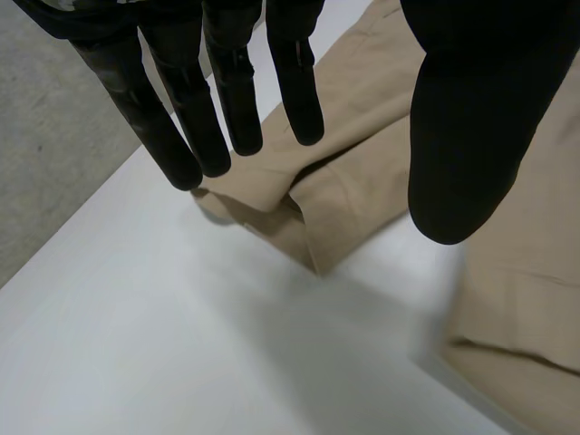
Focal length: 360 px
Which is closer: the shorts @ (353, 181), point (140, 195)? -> shorts @ (353, 181)
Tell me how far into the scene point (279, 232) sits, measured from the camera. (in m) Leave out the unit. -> 0.272
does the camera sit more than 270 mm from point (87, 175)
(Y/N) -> Y
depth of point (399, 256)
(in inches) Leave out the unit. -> 8.2
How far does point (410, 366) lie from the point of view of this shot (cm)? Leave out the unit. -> 16.8
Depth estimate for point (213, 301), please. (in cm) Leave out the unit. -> 26.4
